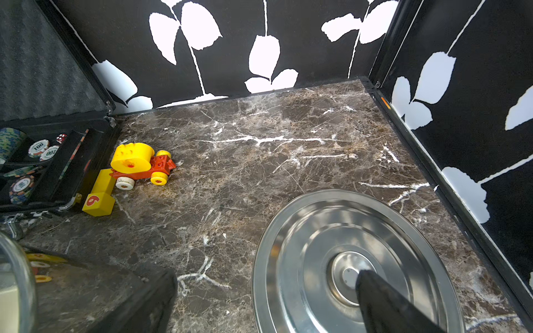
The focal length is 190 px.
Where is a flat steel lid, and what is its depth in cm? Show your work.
Location: (316, 231)
Endpoints: (254, 261), (441, 261)
Apparent size = 441 - 254 = 187 px
Real size ≈ 26.5 cm
Depth = focal length * real size / apparent size = 190 * 26.5 / 187 = 26.9 cm
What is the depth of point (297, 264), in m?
0.262
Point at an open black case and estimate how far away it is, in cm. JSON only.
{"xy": [43, 86], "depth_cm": 37.5}
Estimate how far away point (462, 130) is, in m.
0.339
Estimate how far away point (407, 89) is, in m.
0.448
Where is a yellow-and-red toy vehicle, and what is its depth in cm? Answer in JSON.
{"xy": [135, 165], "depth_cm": 32.5}
